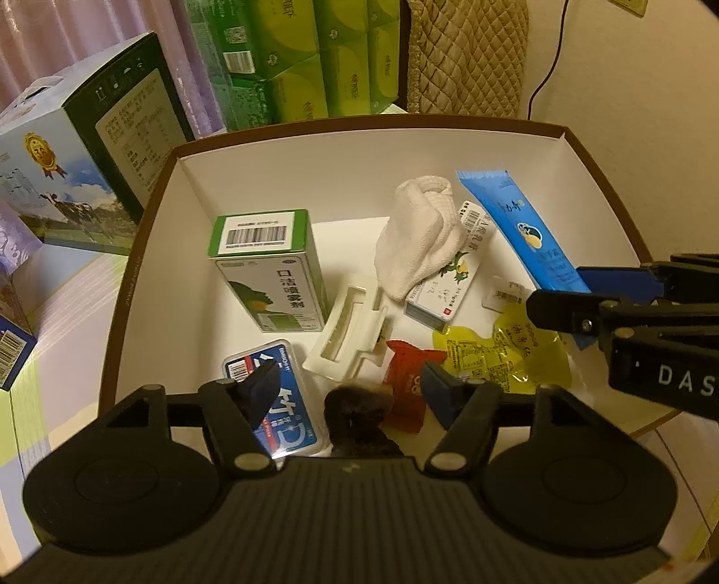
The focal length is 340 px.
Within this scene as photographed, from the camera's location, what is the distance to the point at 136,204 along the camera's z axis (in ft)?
0.830

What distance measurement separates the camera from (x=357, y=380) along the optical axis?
0.780 ft

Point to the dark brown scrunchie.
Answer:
(357, 420)

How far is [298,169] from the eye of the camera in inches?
10.38

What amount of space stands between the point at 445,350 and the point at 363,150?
0.171 meters

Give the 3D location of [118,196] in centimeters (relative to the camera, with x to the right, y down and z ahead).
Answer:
(-19.7, -7.6, 22.8)

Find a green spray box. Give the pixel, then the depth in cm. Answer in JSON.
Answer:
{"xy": [270, 265], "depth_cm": 18.1}

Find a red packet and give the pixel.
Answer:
[411,382]

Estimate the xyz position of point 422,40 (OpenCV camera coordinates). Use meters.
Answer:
(0.112, -0.388, 0.419)

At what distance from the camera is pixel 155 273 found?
0.199m

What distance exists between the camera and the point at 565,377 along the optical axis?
218 millimetres

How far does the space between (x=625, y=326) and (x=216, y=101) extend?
377 millimetres

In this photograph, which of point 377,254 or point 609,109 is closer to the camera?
point 377,254

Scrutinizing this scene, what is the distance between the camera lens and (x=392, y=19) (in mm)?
325

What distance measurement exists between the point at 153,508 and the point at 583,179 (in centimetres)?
31.9

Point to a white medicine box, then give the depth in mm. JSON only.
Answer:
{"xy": [450, 279], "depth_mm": 258}

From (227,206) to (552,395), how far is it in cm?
29.4

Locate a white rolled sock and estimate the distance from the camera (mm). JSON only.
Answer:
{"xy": [420, 241], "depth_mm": 235}

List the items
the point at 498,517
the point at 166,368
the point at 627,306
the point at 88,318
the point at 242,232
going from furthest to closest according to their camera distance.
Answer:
the point at 88,318
the point at 166,368
the point at 242,232
the point at 627,306
the point at 498,517

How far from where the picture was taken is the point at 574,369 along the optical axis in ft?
0.767

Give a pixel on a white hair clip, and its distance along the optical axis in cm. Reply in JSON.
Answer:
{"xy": [348, 339], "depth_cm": 24.0}

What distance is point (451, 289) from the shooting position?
253 mm
